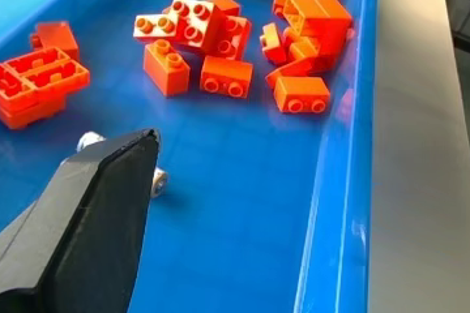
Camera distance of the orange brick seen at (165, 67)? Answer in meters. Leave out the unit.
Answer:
0.304
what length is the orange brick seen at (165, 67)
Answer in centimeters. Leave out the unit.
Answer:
3.7
